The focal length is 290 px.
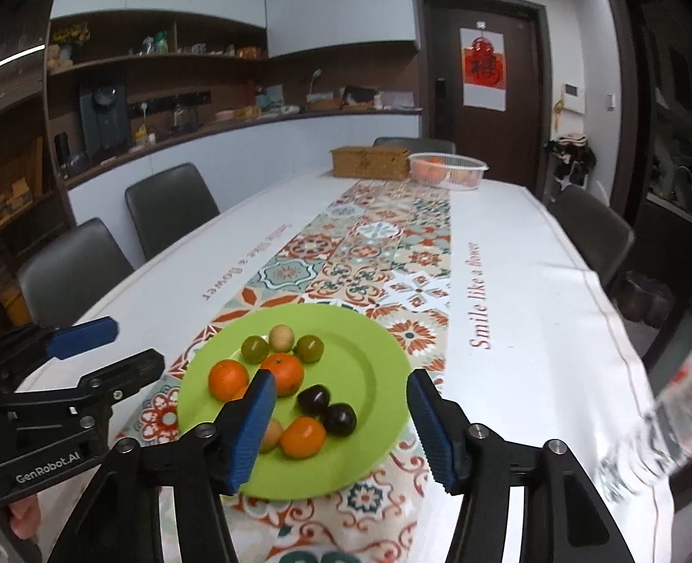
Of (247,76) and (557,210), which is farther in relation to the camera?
(247,76)

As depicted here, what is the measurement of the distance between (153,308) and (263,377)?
0.379 m

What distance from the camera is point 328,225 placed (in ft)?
1.929

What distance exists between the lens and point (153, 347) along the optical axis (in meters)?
0.308

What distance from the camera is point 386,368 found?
0.253m

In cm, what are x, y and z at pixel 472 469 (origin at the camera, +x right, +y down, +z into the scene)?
(3.6, 5.2, 6.2)

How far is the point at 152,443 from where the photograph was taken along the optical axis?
0.642 ft

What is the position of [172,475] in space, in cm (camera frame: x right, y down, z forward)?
(-4.9, 5.4, 5.6)

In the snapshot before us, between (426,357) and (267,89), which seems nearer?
(426,357)

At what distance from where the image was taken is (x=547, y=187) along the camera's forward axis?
1.642m

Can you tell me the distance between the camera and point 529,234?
532mm

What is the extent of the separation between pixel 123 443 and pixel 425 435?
0.334 ft

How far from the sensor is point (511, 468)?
0.061 m

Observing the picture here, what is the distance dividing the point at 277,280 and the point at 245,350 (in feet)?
0.542

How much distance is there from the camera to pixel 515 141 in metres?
1.760

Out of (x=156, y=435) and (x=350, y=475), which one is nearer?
(x=350, y=475)

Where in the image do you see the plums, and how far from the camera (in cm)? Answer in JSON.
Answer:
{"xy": [339, 418], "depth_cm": 20.1}

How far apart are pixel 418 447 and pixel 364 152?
0.879 metres
